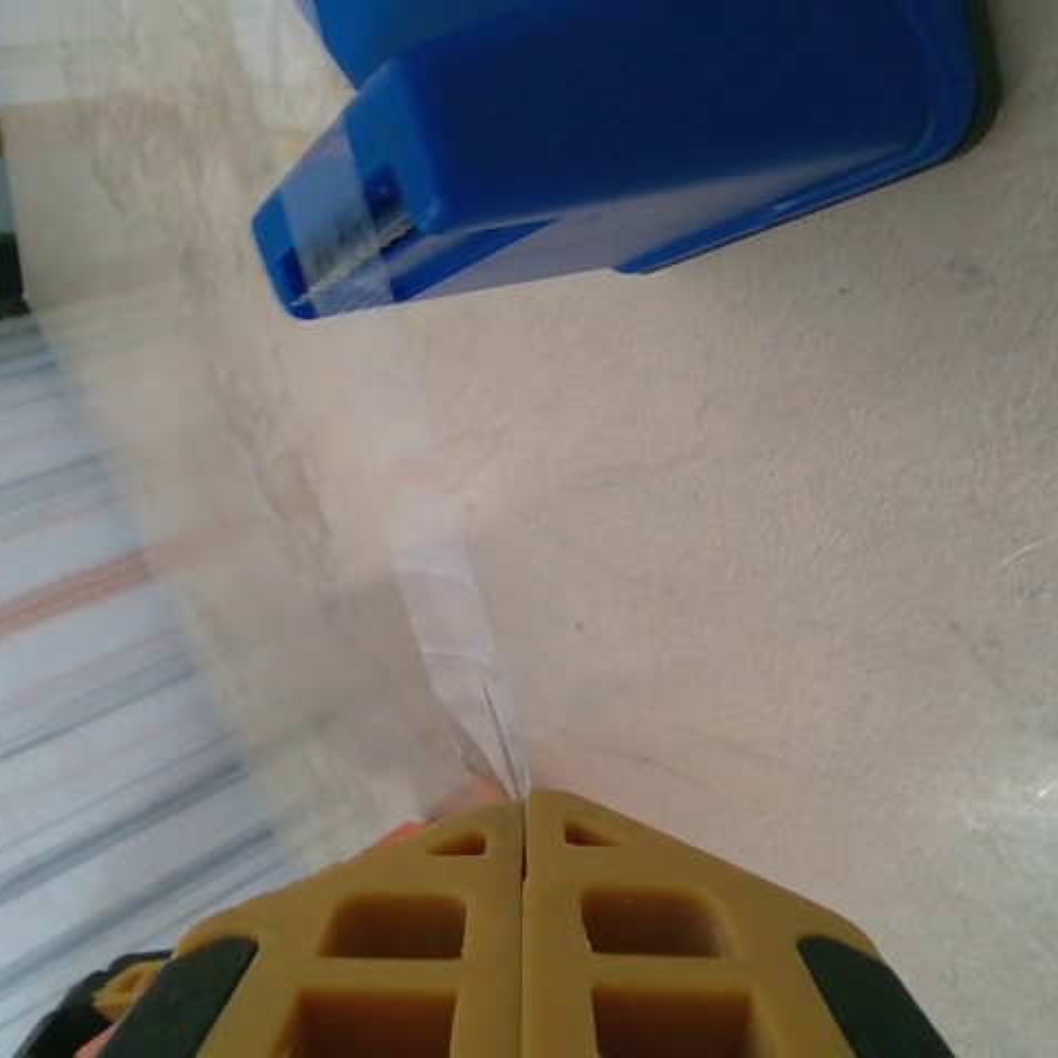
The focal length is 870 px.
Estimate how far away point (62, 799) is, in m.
0.801
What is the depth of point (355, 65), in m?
0.104
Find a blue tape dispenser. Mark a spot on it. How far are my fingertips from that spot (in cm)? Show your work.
Where the fingertips would meet: at (532, 836), depth ~ 9.4 cm
Blue tape dispenser: at (519, 142), depth ~ 6.9 cm
Ahead = object depth - fingertip depth = 6.9 - 9.4 = -2.5 cm
Right of the fingertips ~ -0.1 cm
Down from the fingertips ~ -6.4 cm
Straight-line distance = sqrt(ahead**2 + right**2 + down**2) = sqrt((-2.5)**2 + (-0.1)**2 + (-6.4)**2) = 6.9 cm
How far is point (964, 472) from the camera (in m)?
0.114
